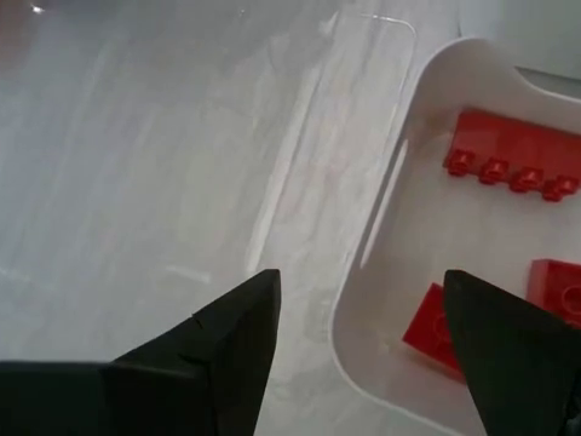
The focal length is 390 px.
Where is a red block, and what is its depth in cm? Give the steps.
Location: (519, 153)
Opposite edges: (514, 192), (531, 124)
Span in the image = √((531 − 514)² + (192 − 124)²) = 70 px
Real span ≈ 3.6 cm
Depth = focal length × real span ÷ span in the image = 390 × 3.6 ÷ 70 = 20.1 cm
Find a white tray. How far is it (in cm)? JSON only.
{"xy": [447, 223], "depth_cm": 21.8}
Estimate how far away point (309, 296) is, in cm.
22.9
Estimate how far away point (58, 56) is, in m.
0.287
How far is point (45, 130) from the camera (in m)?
0.279
